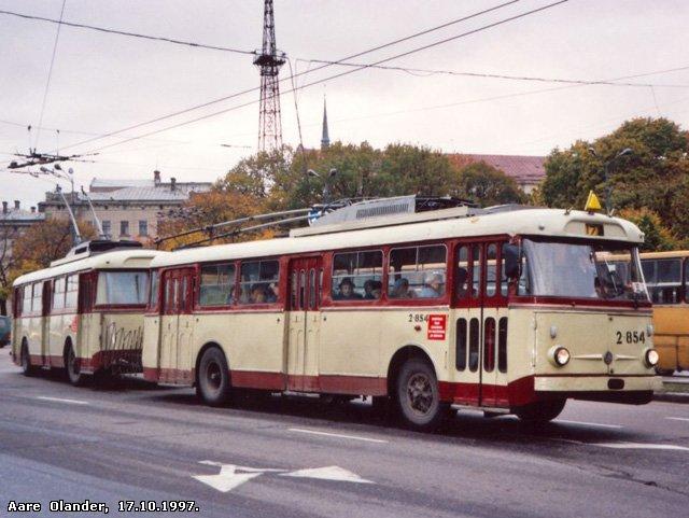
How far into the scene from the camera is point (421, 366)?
14359 mm

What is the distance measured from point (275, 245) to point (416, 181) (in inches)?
2233

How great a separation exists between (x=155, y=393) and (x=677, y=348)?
11.5 metres

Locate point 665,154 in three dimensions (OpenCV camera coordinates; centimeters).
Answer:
(2182, -709, 7312)

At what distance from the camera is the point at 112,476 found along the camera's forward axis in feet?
32.8

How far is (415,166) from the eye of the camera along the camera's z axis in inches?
2953

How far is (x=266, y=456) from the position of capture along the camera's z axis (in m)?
11.5

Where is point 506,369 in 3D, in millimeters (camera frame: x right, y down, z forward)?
(1944, 1330, 12922)

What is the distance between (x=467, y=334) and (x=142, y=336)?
12442mm

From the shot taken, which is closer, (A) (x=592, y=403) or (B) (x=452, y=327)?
(B) (x=452, y=327)

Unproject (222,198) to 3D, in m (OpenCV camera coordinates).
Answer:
(-8.98, -4.43, 79.12)

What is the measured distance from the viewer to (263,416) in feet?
55.3

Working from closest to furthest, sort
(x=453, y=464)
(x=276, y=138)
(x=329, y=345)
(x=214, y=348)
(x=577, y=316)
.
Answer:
(x=453, y=464) < (x=577, y=316) < (x=329, y=345) < (x=214, y=348) < (x=276, y=138)

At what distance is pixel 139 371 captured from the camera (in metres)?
23.9

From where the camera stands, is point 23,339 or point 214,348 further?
point 23,339

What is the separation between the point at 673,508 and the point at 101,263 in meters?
18.2

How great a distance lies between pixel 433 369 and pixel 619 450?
2.93 meters

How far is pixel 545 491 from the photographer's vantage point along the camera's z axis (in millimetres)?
9211

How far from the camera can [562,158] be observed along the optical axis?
75.8 metres

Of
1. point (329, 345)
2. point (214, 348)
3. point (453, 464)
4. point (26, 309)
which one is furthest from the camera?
point (26, 309)

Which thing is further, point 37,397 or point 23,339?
point 23,339

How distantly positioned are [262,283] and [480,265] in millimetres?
5441

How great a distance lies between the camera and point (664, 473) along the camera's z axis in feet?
33.7
